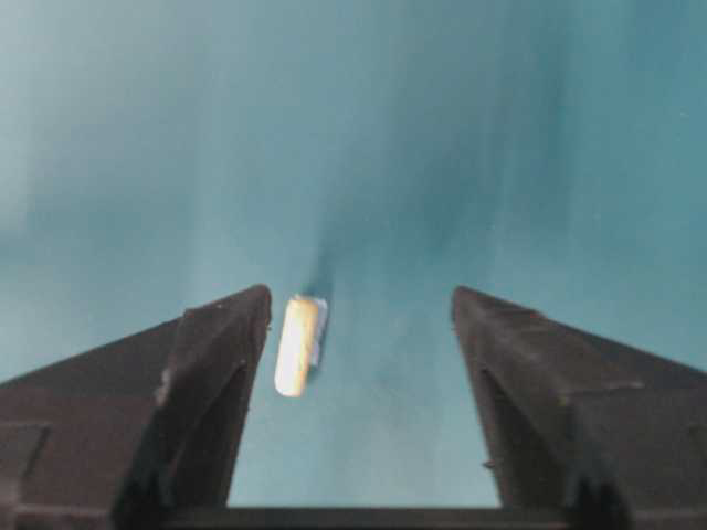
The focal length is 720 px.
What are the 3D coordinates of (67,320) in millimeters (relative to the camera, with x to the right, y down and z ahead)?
(-84, 14, 214)

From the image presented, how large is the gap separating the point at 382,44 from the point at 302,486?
5.27 inches

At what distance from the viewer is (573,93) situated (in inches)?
7.92

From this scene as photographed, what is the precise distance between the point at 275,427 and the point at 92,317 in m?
0.064

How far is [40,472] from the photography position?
7.2cm

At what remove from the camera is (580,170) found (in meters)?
0.204

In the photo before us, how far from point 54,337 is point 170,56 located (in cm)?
9.0

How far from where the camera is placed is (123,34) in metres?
0.200

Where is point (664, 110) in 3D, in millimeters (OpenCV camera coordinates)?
(89, -46, 201)

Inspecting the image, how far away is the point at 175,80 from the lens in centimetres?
20.2

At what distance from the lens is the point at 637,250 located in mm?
207

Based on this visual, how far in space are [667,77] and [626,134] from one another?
1.9 centimetres

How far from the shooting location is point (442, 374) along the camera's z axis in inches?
8.43

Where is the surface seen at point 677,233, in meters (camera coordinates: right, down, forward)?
(0.094, -0.012, 0.206)

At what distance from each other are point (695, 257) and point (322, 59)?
12.1 cm

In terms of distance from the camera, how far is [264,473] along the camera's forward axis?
22.2cm

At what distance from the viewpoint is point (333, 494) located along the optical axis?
0.222m

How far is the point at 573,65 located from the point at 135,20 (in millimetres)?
123
